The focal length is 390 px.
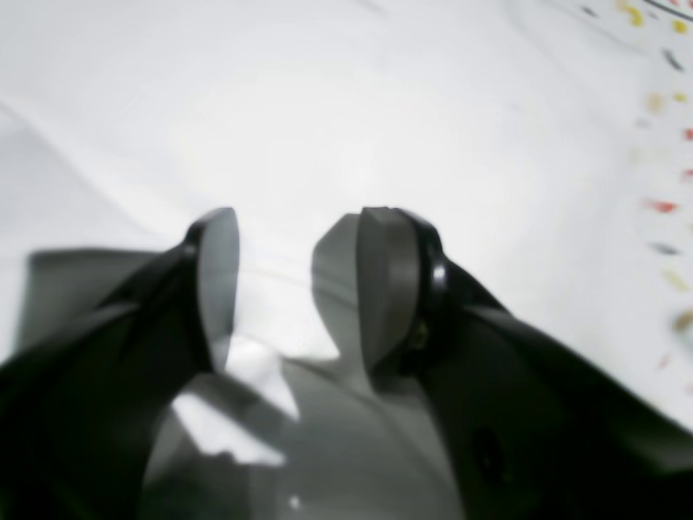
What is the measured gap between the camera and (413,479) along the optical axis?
0.484ft

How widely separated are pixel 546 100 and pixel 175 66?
0.578 feet

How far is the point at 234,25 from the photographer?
0.181 meters

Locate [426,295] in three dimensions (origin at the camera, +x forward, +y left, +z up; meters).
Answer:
(0.085, -0.017, -0.008)

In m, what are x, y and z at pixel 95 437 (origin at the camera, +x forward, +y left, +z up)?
(0.061, 0.041, -0.029)

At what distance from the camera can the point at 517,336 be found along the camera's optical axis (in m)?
0.070

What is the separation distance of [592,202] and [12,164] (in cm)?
25.4

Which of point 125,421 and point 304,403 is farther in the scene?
point 304,403

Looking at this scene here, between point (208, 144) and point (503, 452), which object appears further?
point (208, 144)

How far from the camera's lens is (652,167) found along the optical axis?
198mm

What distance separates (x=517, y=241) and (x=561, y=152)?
0.170ft

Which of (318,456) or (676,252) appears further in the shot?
(676,252)

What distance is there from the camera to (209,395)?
14.2 centimetres

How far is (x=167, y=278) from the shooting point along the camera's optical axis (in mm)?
83

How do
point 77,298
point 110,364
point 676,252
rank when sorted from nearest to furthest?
point 110,364 → point 77,298 → point 676,252

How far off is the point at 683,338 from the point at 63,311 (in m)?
0.256

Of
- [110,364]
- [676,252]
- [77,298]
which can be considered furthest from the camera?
[676,252]

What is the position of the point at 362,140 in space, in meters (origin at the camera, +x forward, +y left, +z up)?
(0.178, -0.006, 0.054)

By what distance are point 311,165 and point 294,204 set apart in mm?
20

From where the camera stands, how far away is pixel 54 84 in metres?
0.161

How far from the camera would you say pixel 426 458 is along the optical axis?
0.150 m

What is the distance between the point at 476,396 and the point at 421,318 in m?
0.018

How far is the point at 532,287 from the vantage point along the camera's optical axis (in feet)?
0.572
